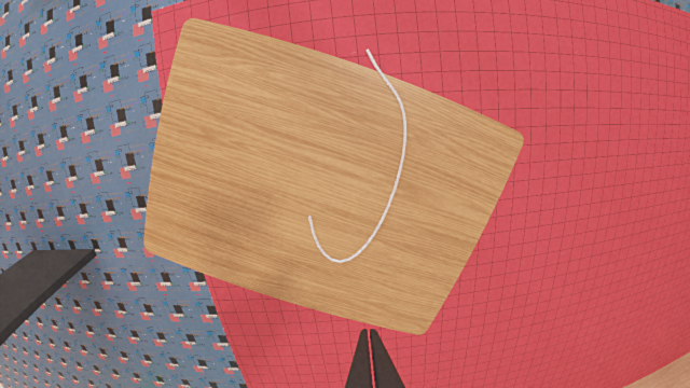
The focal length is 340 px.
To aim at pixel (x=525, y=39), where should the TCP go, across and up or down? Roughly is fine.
Right: 212 millimeters, then up: 165 millimeters.

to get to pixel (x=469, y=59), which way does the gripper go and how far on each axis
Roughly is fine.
Right: 137 millimeters, then up: 130 millimeters, then forward: 279 millimeters.

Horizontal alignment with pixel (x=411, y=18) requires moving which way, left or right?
Right.

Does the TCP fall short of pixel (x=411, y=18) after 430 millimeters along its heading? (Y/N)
N.

